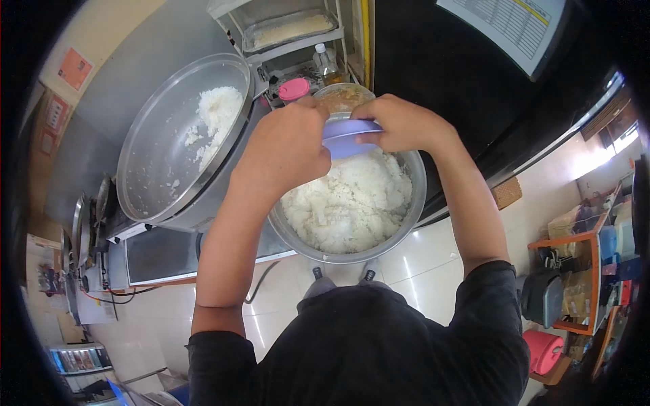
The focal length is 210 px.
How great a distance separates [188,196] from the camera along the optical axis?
30.5 centimetres

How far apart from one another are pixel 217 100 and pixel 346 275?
133.1 cm

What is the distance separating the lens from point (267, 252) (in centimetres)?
65.6

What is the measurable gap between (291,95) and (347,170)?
382 millimetres

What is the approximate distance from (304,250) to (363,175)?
7.86 inches

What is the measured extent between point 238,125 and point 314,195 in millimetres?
229

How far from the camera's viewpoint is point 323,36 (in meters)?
0.51

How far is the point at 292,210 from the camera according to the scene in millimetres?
495

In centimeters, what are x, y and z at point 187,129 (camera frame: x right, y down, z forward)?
(-52.4, -27.6, 59.0)

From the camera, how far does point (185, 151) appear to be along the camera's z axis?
590 millimetres

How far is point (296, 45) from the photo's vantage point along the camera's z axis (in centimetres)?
52.4

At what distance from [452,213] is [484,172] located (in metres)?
0.95

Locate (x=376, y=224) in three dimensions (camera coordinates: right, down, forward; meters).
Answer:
(0.105, 0.044, 0.468)

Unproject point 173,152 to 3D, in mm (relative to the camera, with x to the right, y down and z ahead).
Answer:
(-565, -191, 572)

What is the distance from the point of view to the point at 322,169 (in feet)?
0.70

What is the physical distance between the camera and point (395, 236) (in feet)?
1.27

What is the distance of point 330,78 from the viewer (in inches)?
26.36
